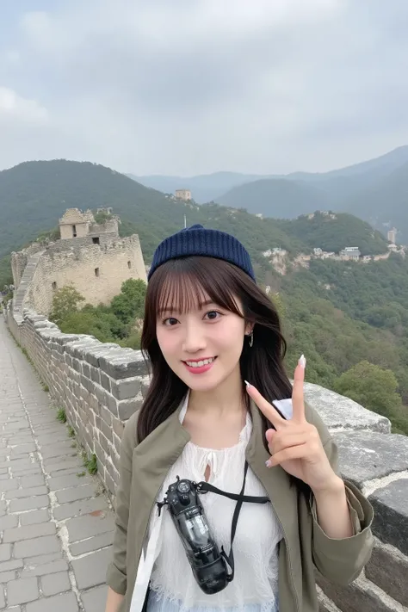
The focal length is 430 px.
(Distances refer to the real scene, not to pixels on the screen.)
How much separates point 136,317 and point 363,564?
70.7 ft

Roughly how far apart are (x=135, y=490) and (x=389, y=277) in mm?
72444

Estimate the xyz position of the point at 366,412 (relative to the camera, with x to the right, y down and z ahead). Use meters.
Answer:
(0.74, 0.48, 1.97)

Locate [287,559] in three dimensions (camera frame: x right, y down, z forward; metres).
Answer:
(0.23, 0.70, 1.21)

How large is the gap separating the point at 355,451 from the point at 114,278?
23.9 meters

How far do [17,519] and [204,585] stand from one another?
9.05ft

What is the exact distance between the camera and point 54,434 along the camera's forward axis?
540 centimetres

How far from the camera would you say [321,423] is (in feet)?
4.12

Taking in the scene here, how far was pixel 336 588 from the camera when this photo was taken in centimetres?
146

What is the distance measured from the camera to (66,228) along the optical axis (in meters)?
26.7

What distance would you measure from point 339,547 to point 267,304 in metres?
0.71

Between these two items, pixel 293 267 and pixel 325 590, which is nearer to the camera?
pixel 325 590

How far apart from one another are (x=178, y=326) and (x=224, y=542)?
64cm

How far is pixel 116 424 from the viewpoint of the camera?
3127 mm

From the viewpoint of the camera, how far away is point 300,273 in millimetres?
65062

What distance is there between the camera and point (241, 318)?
1361 millimetres

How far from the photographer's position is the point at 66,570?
9.06ft

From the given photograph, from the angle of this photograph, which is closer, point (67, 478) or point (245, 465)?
point (245, 465)

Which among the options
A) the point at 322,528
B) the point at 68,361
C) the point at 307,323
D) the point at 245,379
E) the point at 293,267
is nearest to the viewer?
the point at 322,528

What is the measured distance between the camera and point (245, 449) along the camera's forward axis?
1305 millimetres

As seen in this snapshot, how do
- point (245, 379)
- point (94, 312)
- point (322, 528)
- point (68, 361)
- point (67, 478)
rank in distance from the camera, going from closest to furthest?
1. point (322, 528)
2. point (245, 379)
3. point (67, 478)
4. point (68, 361)
5. point (94, 312)

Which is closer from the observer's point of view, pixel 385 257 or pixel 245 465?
pixel 245 465

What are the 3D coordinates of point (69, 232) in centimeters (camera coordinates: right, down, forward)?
(-830, -451, 2673)
